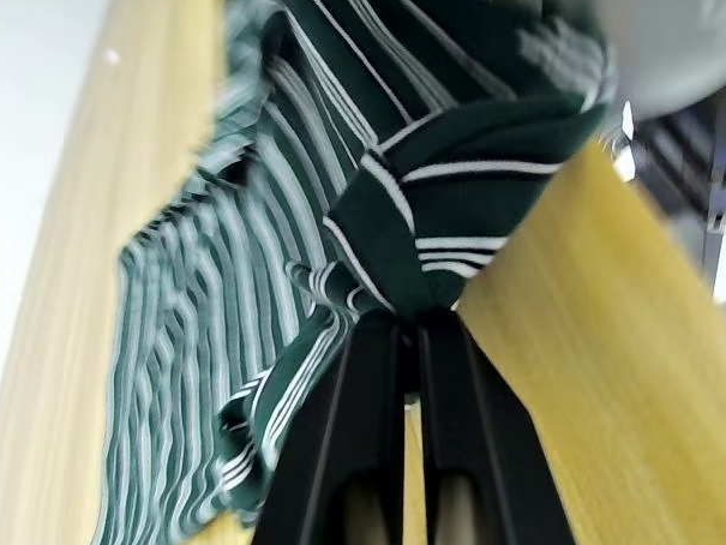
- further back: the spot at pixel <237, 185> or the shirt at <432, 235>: the spot at pixel <237, 185>
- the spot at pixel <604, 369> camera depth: 9.9 cm
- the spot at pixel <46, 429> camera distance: 37.7 cm
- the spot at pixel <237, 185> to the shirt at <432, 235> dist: 20.8 cm
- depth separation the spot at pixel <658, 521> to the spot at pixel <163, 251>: 22.4 cm
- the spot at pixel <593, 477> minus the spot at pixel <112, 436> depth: -18.9 cm
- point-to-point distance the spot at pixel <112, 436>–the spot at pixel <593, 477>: 32.5 cm
